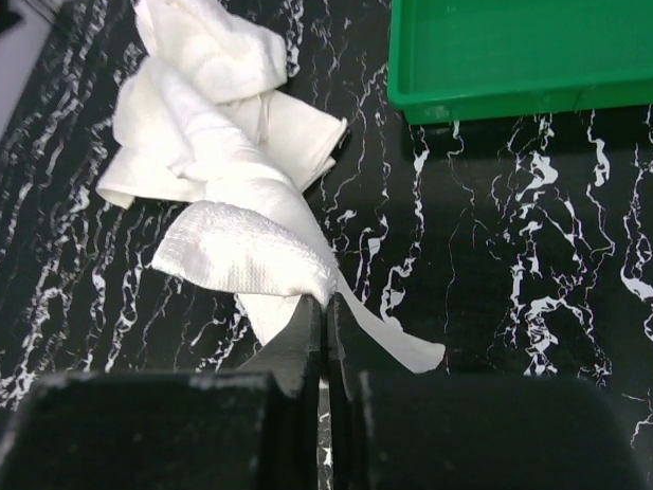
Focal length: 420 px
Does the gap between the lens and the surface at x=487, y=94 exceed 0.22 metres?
Yes
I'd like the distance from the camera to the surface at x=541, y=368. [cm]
36.3
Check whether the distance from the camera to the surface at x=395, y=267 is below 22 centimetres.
No
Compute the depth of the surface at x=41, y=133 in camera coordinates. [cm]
68.0
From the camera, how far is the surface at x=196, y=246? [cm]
14.3
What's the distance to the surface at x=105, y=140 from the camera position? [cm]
62.9
